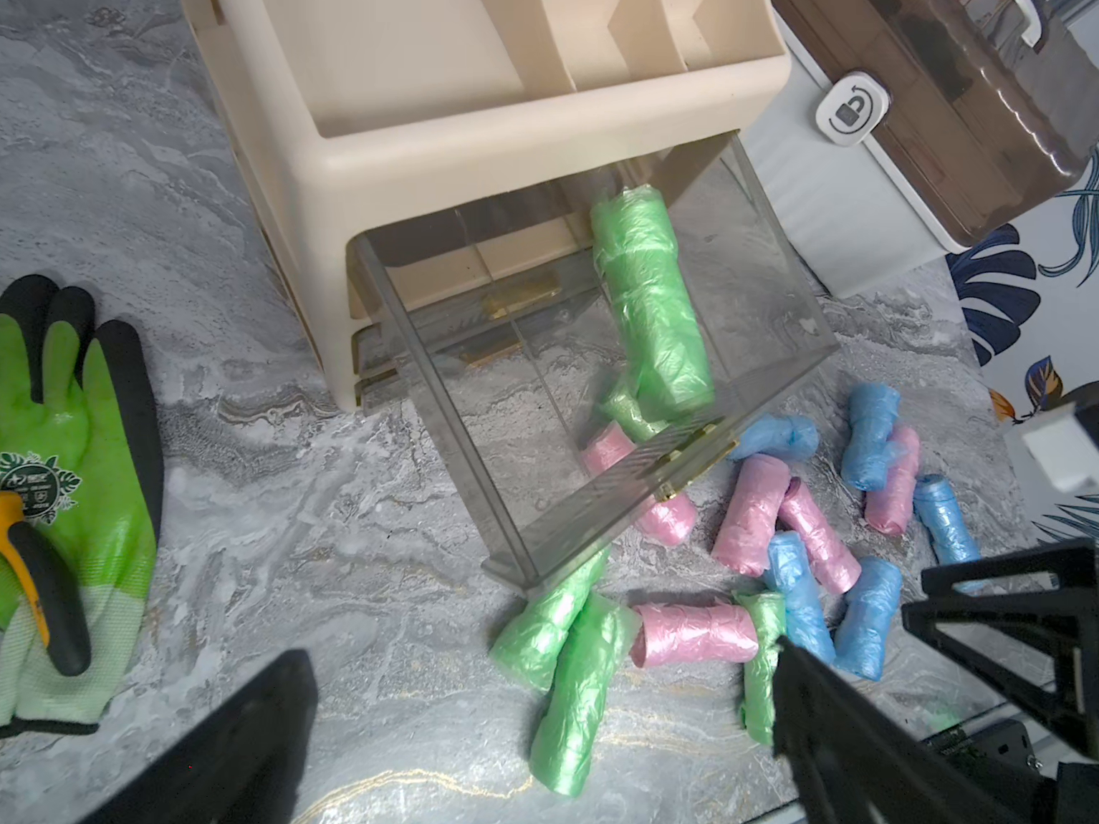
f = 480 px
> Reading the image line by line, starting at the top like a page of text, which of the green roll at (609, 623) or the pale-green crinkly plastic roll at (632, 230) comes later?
The green roll
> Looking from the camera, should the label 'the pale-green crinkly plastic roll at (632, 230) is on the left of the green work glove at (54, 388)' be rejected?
Yes
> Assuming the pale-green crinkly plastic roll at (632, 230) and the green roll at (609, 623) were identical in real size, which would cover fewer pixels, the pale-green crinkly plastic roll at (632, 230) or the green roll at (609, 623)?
The green roll
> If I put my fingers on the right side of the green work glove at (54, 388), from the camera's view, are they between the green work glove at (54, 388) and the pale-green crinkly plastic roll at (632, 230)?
Yes
